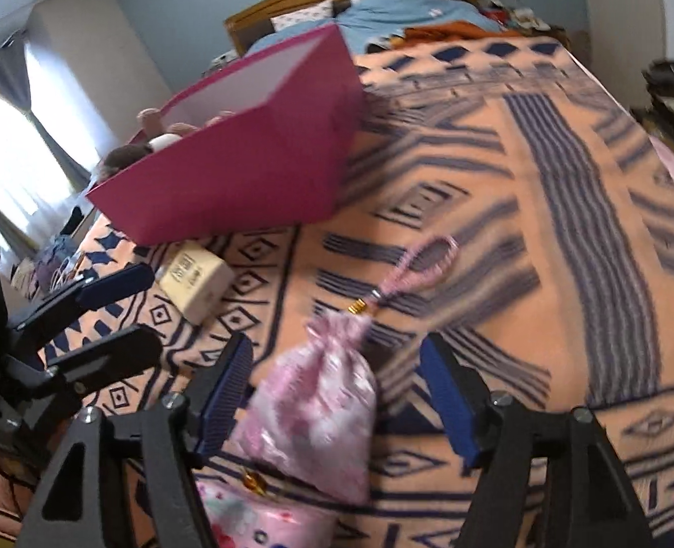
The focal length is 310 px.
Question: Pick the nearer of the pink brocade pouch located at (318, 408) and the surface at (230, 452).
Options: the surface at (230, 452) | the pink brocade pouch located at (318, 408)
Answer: the pink brocade pouch located at (318, 408)

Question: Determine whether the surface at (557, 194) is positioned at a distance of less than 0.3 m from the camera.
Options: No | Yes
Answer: Yes

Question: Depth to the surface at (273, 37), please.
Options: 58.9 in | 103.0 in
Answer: 58.9 in

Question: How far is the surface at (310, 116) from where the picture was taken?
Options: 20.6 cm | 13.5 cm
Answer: 20.6 cm

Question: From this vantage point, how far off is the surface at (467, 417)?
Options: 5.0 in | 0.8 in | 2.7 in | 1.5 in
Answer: 2.7 in

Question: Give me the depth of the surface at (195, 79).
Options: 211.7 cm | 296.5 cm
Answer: 211.7 cm

